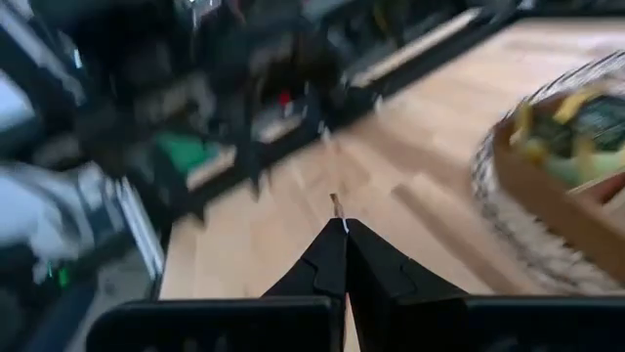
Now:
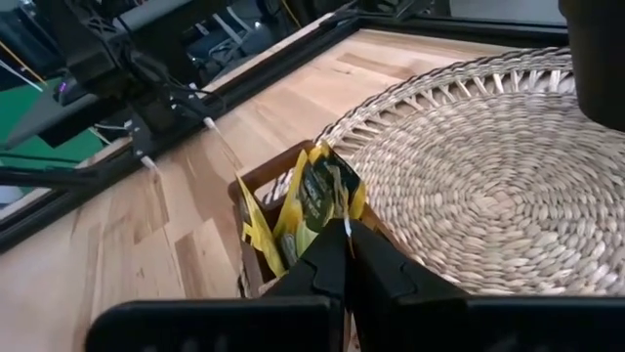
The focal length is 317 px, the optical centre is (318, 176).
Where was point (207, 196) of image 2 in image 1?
[406, 158]
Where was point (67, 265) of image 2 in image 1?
[282, 209]
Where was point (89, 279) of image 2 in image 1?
[312, 217]
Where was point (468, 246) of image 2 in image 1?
out of view
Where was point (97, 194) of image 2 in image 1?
[282, 161]
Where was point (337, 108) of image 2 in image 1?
[519, 88]
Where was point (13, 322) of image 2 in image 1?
[254, 244]
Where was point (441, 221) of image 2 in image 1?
out of view
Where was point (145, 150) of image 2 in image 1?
[325, 125]
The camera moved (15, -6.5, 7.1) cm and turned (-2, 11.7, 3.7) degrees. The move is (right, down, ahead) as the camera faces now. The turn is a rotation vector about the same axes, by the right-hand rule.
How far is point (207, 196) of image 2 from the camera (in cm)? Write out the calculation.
In image 1: (406, 158)
Lens distortion: small
With the camera's turn undone = (406, 158) rotated by (2, -11.7, -3.7) degrees = (338, 144)
Parallax in x = 338 - 207 = 131 px
Pixels from centre = 338 - 318 = 20 px
Depth = (focal length * move right - pixels from centre * move ahead) / parallax = (317 * 15 - 20 * 7.1) / 131 = (4755 - 142) / 131 = 4613 / 131 = 35.2 cm
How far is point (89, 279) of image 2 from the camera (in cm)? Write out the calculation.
In image 1: (312, 217)
Lens distortion: small
With the camera's turn undone = (312, 217) rotated by (2, -11.7, -3.7) degrees = (249, 209)
Parallax in x = 249 - 89 = 160 px
Pixels from centre = 249 - 318 = -69 px
Depth = (focal length * move right - pixels from centre * move ahead) / parallax = (317 * 15 - (-69) * 7.1) / 160 = (4755 - (-489.9)) / 160 = 5244.9 / 160 = 32.8 cm
